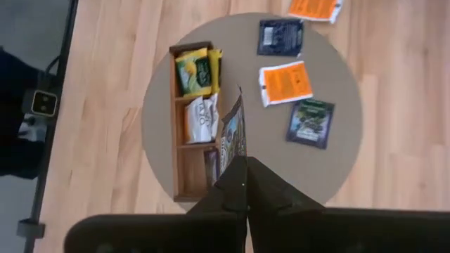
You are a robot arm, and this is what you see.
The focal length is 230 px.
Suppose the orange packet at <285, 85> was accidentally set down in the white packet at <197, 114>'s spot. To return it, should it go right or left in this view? Right.
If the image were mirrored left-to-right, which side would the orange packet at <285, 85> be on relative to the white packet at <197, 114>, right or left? Left.
